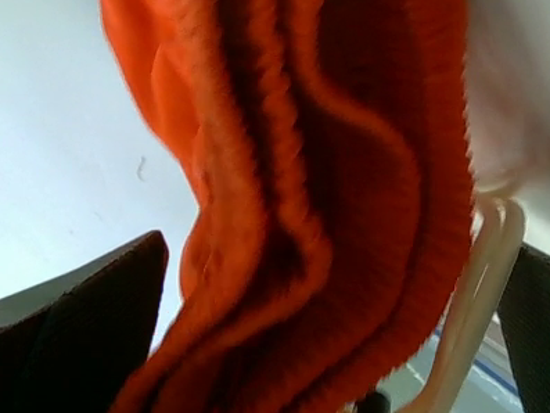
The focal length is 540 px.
[request] Is pixel (68,173) at less than 33 cm from the camera?
[reply] no
[request] Is pixel (38,36) at less than 50 cm from the camera?
[reply] no
[request] Is pixel (49,234) at less than 40 cm from the camera?
[reply] no
[request] Is pixel (89,287) at less than 21 cm from the camera?
[reply] yes
[request] Is pixel (338,362) at less than 17 cm from the camera?
[reply] yes
[request] Is pixel (132,176) at less than 200 cm from the camera?
[reply] yes
[request] Looking at this photo, what's the depth of pixel (118,268), in cm? Just the number.
[reply] 11.8
